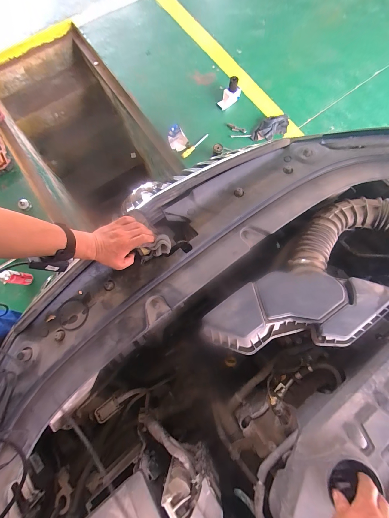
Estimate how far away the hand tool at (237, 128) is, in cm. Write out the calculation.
Edge pixels: (226, 125), (246, 132)
Real size parallel to the image plane ≈ 15.0 cm
Apparent size = √((246 − 226)² + (132 − 125)²) = 21 px
Focal length ≈ 210 px
Depth = focal length × real size ÷ apparent size = 210 × 15.0 ÷ 21 = 150.0 cm
